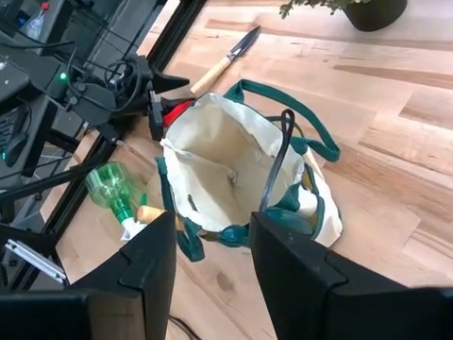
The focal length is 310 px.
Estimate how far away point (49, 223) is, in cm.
79.2
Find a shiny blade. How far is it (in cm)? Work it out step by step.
Position in the image: (249, 39)
Edge pixels: (229, 59), (261, 27)
Apparent span = sqrt((261 - 229)**2 + (59 - 27)**2) = 45 px
Actual span ~ 8.2 cm
Distance = focal length * actual span / apparent span = 310 * 8.2 / 45 = 56.5 cm
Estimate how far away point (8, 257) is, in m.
3.105
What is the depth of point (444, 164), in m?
0.311
